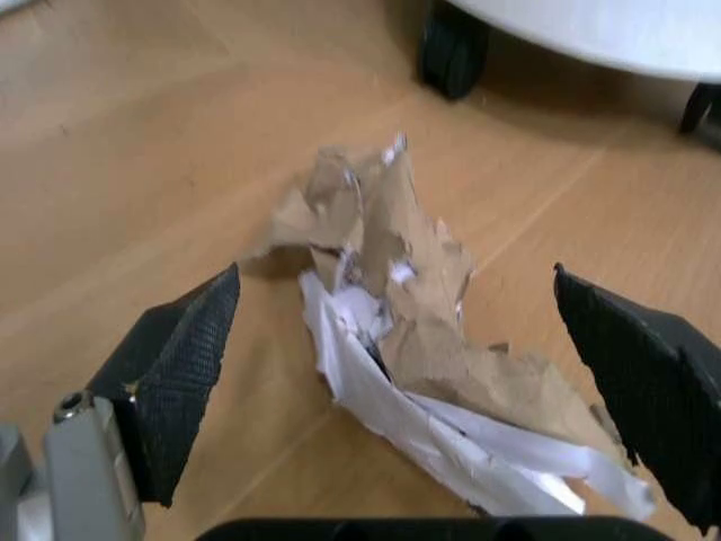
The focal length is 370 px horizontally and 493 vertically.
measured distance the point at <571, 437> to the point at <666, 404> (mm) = 68
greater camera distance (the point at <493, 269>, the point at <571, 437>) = point at <493, 269>
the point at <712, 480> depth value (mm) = 69
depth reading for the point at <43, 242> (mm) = 238
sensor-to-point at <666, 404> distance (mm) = 77
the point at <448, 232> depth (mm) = 251
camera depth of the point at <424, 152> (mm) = 299
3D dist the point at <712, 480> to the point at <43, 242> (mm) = 325
